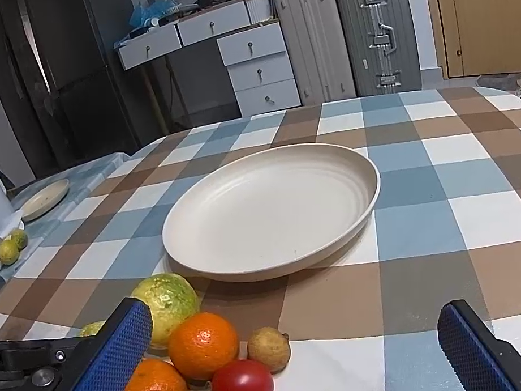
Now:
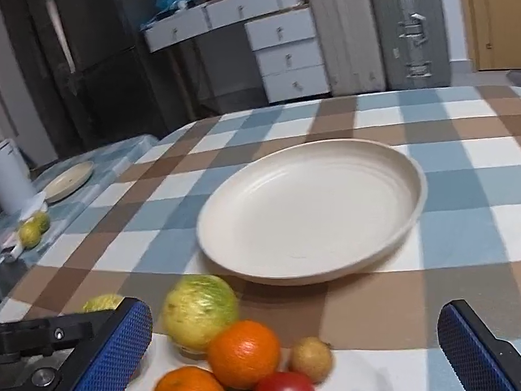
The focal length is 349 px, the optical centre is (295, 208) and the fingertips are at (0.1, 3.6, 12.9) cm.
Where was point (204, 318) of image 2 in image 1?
[165, 313]
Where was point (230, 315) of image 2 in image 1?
[190, 309]
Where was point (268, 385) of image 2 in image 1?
[225, 373]
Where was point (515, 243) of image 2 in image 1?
[473, 232]
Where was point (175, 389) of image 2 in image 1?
[138, 380]
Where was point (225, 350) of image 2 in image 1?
[185, 341]
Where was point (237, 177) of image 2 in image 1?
[202, 184]
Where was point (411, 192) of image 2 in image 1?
[368, 190]
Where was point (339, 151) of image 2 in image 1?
[300, 156]
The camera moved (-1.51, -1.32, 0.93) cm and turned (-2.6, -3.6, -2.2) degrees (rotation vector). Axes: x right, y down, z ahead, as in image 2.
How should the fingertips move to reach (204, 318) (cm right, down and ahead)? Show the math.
Same point in image 1: (165, 313)
Lens distortion: large, but it has little effect on this depth
Without the rotation = (165, 313) rotated by (2.6, 3.6, 2.2) degrees = (187, 289)
Shift in y = 289 − 318 = -29 px
Pixels from centre = 289 − 208 = 81 px
Depth = (focal length × move down − pixels from centre × move ahead) ÷ shift = (349 × (-1.32) − 81 × 0.93) ÷ (-29) = (-460.68 − 75.33) ÷ (-29) = -536.01 ÷ (-29) = 18.5 cm
Right of the camera ≈ -5.1 cm
Down from the camera ≈ 6.2 cm
Offset = (right, down, depth) − fingertips = (-5.1, 6.2, 18.5) − (0.1, 3.6, 12.9) = (-5.2, 2.6, 5.6) cm
Between the fingers? no
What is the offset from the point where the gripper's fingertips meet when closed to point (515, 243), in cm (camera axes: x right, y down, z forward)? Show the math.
Same point in image 1: (473, 232)
Lens distortion: too large to triangulate
Estimated depth ≈ 22.3 cm
Right of the camera ≈ 16.6 cm
Down from the camera ≈ 2.6 cm
Offset = (right, down, depth) − fingertips = (16.6, 2.6, 22.3) − (0.1, 3.6, 12.9) = (16.5, -1.0, 9.4) cm
Between the fingers? no
